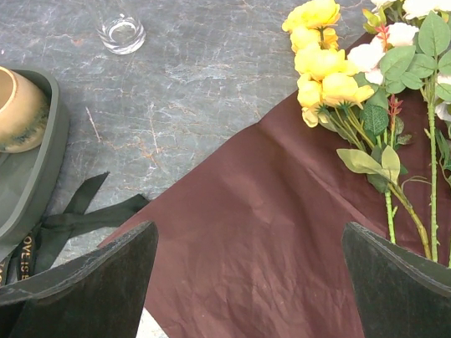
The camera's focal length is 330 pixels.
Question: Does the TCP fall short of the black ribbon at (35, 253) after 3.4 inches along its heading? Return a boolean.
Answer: True

